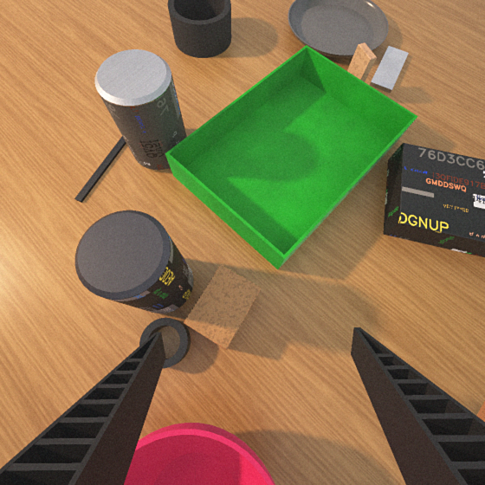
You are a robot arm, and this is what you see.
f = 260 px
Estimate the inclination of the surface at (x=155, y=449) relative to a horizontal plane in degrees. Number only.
52
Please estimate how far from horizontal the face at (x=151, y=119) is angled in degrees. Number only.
90
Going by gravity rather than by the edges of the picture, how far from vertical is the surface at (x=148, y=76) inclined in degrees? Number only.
90
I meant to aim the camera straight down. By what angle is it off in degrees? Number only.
20
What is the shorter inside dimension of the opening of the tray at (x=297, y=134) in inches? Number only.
6.9
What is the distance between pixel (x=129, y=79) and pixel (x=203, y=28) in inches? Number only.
8.0
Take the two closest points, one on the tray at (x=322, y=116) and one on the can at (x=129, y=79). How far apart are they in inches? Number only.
0.3
